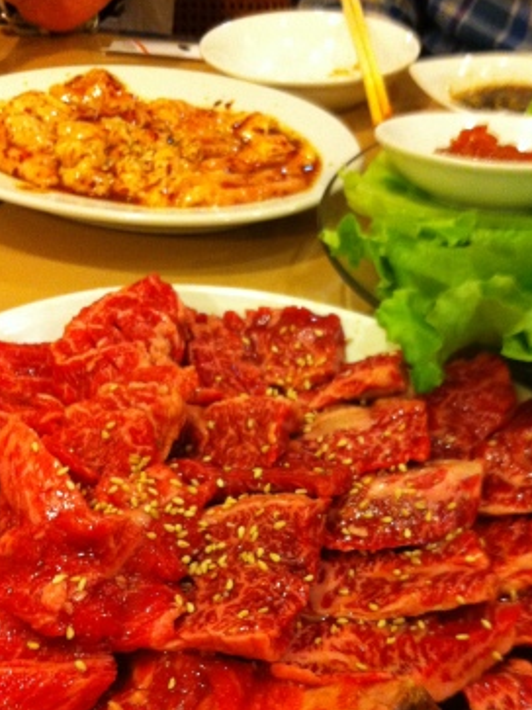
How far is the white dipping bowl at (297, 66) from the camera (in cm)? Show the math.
Endpoints: (199, 41), (415, 61)
Actual size ≈ 14.8 cm
Apparent size = √((415 − 199)² + (61 − 41)²) = 217 px
Focal length ≈ 990 px
Depth = focal length × actual size / apparent size = 990 × 14.8 / 217 = 67.5 cm
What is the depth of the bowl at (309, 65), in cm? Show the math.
Endpoints: (198, 42), (412, 63)
Actual size ≈ 14.6 cm
Apparent size = √((412 − 198)² + (63 − 42)²) = 215 px
Depth = focal length × actual size / apparent size = 990 × 14.6 / 215 = 67.2 cm
